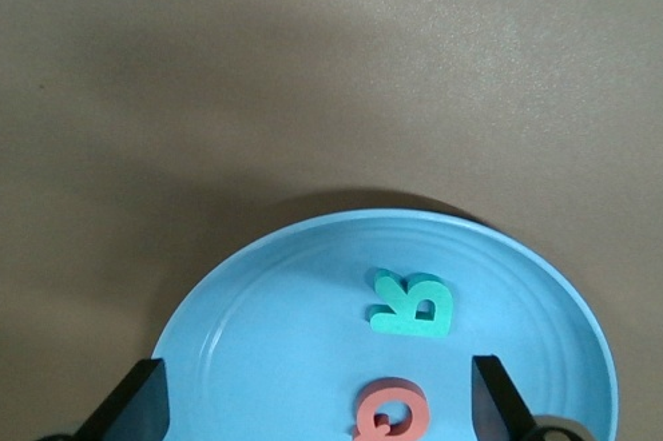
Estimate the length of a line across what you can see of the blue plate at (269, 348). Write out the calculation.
Physical size ≈ 17.8 cm
Edge pixels: (155, 352), (608, 352)
Size in pixels = 608 − 155 = 453 px
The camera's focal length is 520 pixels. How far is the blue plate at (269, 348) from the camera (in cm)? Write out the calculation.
Depth = focal length × physical size / size in pixels = 520 × 17.8 / 453 = 20.4 cm
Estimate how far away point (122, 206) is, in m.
0.21
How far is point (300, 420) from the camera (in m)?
0.23
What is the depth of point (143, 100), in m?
0.20
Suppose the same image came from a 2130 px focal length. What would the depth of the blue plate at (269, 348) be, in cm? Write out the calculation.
Depth = focal length × physical size / size in pixels = 2130 × 17.8 / 453 = 83.7 cm
